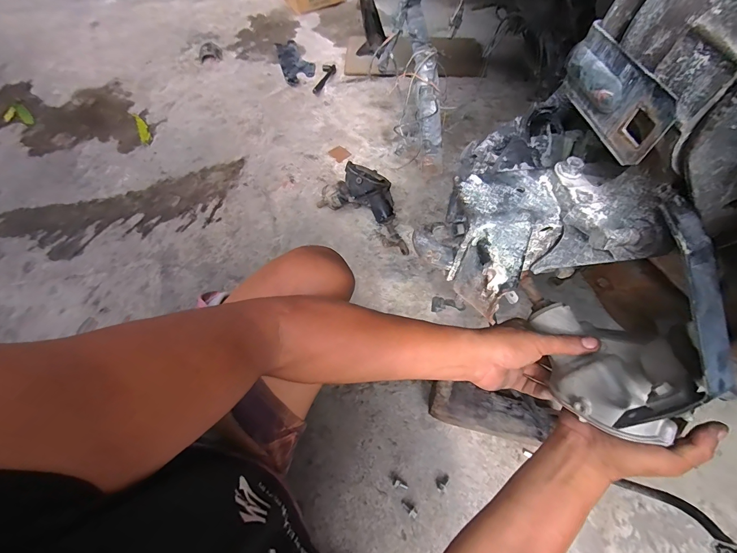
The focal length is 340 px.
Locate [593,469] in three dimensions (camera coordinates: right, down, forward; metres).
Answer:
(0.219, 0.188, 0.329)

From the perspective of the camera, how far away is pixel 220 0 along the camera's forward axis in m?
1.434

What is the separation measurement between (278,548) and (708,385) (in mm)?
358

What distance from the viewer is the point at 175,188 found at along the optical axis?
3.163 feet

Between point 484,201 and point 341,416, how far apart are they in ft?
1.790

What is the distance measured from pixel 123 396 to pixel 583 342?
402 mm

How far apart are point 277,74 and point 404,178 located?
0.678 metres

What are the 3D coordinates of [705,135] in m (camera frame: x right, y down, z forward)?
(0.179, -0.075, 0.180)

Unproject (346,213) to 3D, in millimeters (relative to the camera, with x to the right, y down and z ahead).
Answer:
(-58, -167, 897)

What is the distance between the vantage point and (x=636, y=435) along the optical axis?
1.054 feet

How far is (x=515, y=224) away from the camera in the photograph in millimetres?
314

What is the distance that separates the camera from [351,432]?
0.681 m

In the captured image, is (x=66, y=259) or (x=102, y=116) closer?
(x=66, y=259)

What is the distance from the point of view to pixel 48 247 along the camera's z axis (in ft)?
2.832

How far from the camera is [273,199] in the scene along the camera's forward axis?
3.031 feet

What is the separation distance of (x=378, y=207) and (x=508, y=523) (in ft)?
2.086

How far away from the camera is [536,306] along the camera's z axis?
0.417 m

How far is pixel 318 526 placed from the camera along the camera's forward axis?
2.006 ft

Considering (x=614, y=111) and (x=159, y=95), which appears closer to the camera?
(x=614, y=111)

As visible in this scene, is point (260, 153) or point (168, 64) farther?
point (168, 64)

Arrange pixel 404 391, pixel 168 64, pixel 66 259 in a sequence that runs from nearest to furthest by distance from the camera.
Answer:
1. pixel 404 391
2. pixel 66 259
3. pixel 168 64

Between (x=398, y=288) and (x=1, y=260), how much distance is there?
98.2cm

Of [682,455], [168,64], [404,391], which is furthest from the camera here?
[168,64]
